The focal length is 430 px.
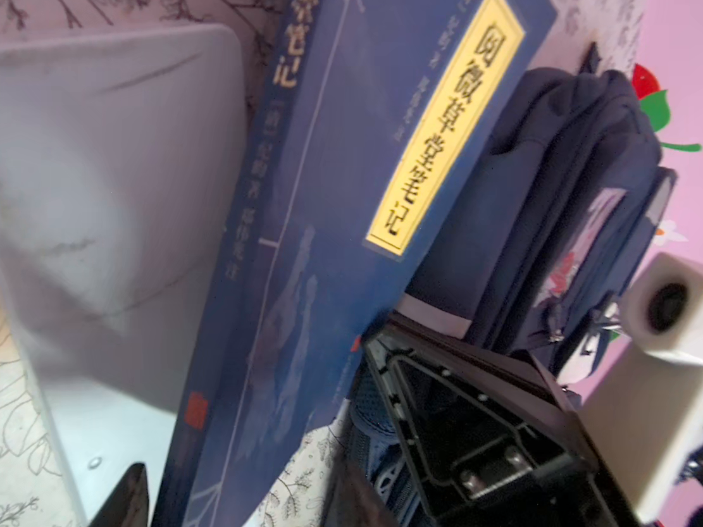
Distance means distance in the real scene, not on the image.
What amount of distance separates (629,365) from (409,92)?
144 mm

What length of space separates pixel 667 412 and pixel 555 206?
10.3 centimetres

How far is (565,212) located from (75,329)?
9.86 inches

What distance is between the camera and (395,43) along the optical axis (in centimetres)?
11.7

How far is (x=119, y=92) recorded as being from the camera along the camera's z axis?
75mm

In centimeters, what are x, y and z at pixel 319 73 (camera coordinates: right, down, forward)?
(-0.7, -3.8, 9.0)

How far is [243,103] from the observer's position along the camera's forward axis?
0.327ft

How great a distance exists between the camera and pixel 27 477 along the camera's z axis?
114mm

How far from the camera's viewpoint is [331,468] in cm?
28.9

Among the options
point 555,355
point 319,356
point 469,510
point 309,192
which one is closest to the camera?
point 309,192

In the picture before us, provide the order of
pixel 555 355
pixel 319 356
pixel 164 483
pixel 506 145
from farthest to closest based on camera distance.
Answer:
pixel 555 355 > pixel 506 145 > pixel 319 356 > pixel 164 483

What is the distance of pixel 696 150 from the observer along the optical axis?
60.2 centimetres

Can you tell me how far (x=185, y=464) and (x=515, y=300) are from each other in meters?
0.22

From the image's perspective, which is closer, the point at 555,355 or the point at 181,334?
the point at 181,334

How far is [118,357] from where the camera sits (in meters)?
0.10

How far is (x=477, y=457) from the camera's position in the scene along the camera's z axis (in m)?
0.19

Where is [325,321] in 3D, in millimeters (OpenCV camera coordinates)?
(-10, 19, 150)

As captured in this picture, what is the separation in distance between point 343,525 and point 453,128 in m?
0.13

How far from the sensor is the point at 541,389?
0.698 feet

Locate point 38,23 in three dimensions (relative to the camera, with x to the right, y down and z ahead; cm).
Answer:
(-6.7, -4.9, 7.7)

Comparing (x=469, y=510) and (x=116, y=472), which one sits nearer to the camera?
(x=116, y=472)

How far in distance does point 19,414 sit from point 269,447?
0.246ft

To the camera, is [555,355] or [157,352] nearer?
[157,352]
